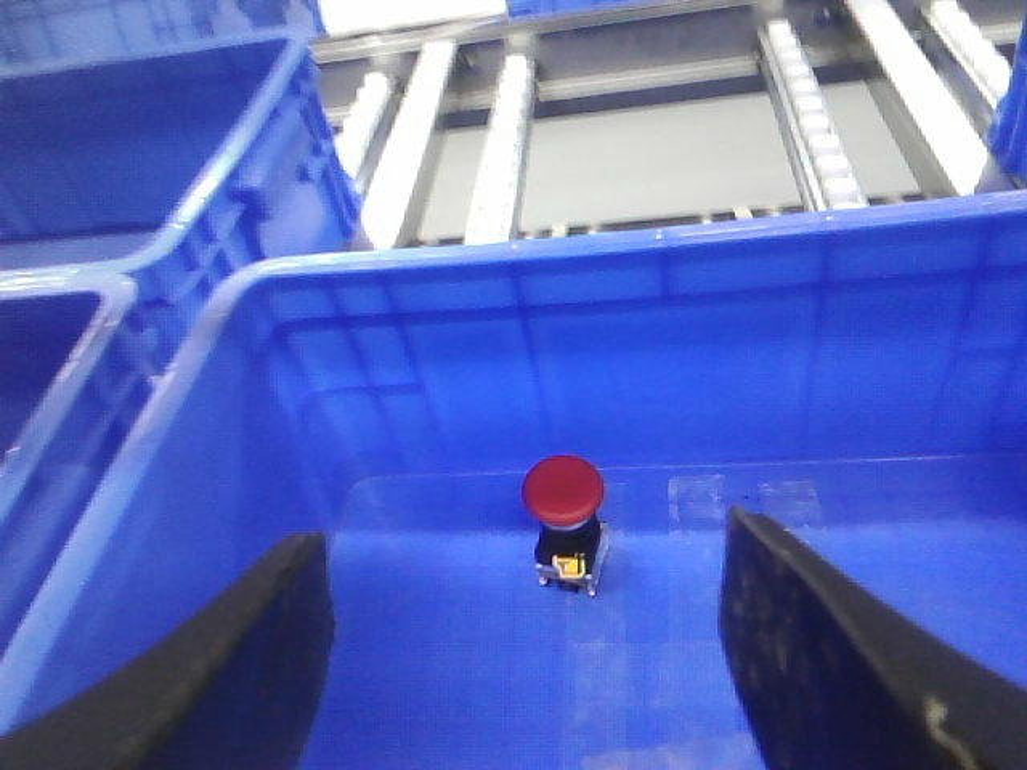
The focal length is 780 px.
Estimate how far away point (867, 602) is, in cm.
8.8
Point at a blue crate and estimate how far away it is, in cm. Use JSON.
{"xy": [180, 167], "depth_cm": 69.0}
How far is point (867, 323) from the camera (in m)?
0.36
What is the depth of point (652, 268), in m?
0.35
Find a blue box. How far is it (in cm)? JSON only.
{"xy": [76, 369], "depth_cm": 34.4}
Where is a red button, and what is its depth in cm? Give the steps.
Location: (562, 490)
Opposite edges: (536, 517), (590, 464)
Size in the image = √((590 - 536)² + (517 - 464)²) = 76 px
True size ≈ 3.5 cm
Distance from the camera = focal length × true size / size in the image = 780 × 3.5 / 76 = 35.9 cm
